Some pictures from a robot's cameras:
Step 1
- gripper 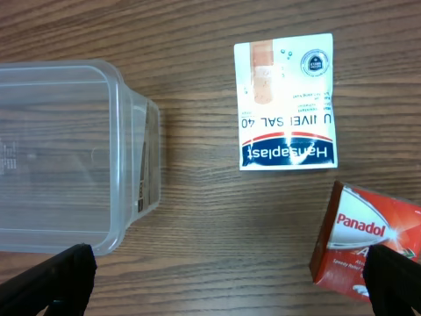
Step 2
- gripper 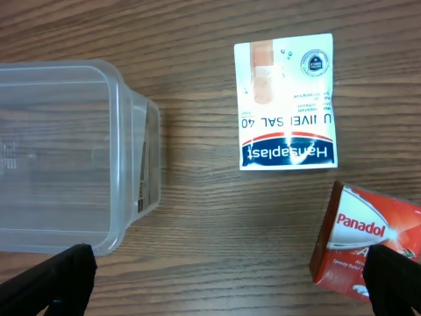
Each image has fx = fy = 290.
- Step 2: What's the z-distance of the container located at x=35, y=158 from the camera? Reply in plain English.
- It's roughly 32.3 cm from the lens.
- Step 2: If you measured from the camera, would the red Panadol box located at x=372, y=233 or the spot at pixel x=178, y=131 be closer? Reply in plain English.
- The red Panadol box located at x=372, y=233 is nearer.
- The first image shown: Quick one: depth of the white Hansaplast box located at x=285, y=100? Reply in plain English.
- That's 22.6 cm.
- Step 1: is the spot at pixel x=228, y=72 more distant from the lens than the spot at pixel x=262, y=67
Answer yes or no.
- yes
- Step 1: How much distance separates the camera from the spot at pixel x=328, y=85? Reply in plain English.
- Somewhere near 21.7 cm.
